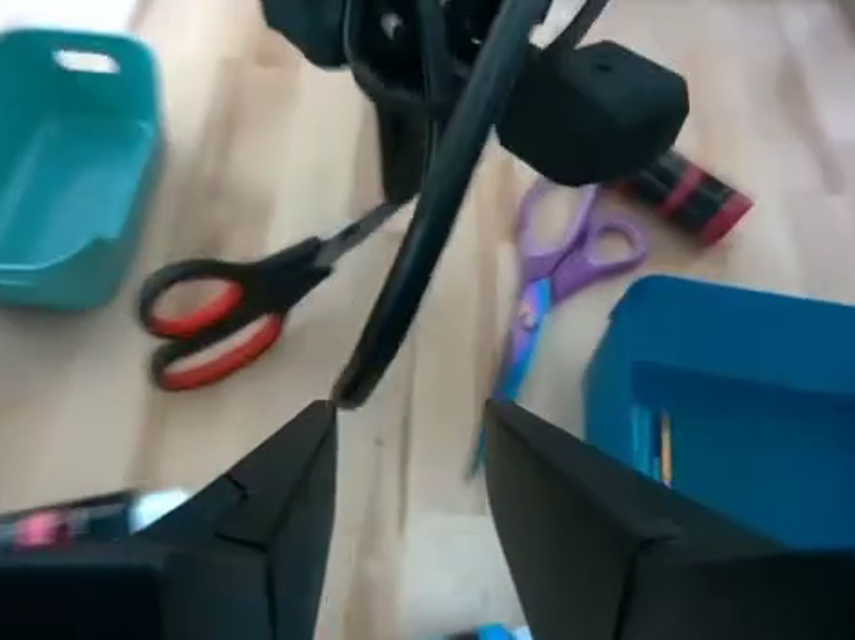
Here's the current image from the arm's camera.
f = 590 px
(1) From the wrist camera's view, which side of the red-and-black-handled scissors faces away from the gripper: right or left?
Solution: left
(2) Turning the picture 90 degrees clockwise into portrait, which half would hold the red-and-black-handled scissors, the top or bottom?
Solution: top
